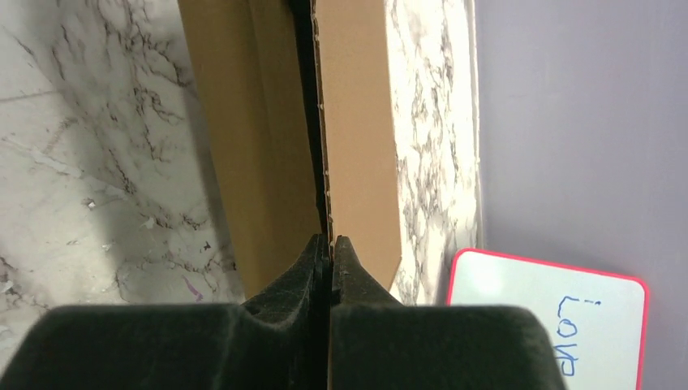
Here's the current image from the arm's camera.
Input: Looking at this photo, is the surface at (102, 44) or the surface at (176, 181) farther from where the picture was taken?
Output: The surface at (176, 181).
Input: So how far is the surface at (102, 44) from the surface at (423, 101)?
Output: 37.5 cm.
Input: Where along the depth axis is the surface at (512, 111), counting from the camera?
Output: 59.2 cm.
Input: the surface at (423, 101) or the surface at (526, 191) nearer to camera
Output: The surface at (423, 101).
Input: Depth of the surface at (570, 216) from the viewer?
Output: 57.6 cm.
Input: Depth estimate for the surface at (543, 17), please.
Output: 52.1 cm.
